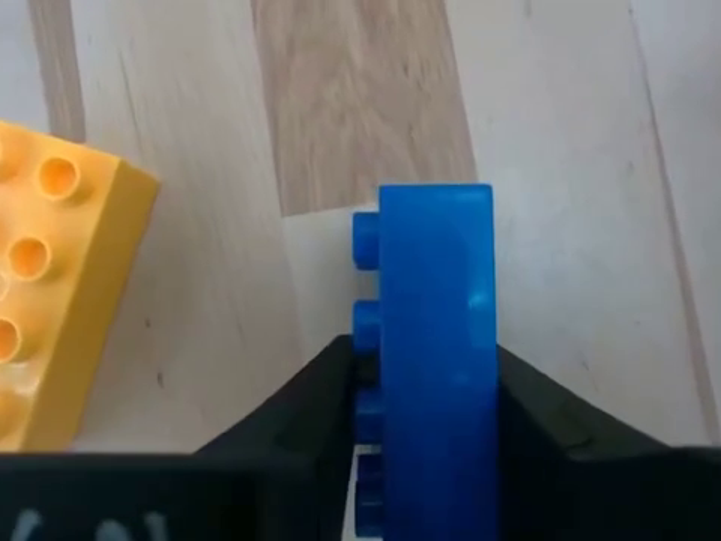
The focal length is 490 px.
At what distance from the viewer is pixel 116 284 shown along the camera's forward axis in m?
0.106

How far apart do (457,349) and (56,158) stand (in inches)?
3.23

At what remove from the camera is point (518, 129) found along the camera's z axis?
0.111 m

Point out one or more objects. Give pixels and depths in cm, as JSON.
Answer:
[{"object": "blue block", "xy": [434, 301], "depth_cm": 7.8}, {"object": "yellow block", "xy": [0, 286], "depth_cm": 9.2}]

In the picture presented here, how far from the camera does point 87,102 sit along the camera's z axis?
0.114 meters

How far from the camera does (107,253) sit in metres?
0.100

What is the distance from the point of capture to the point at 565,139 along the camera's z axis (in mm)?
110

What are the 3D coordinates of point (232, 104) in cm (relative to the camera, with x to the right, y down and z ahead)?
(-3.0, -3.9, 11.3)

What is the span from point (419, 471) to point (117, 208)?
0.077 metres

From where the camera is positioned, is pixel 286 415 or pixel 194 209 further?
pixel 194 209

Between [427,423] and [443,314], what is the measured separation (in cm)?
1.7

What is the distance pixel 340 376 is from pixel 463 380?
2.0cm

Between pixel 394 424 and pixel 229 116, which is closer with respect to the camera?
pixel 394 424

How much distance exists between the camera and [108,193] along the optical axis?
94 mm

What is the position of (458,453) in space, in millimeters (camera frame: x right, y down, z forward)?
(15, 29, 76)

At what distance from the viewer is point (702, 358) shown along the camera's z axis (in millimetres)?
106

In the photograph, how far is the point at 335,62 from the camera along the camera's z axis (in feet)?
0.370
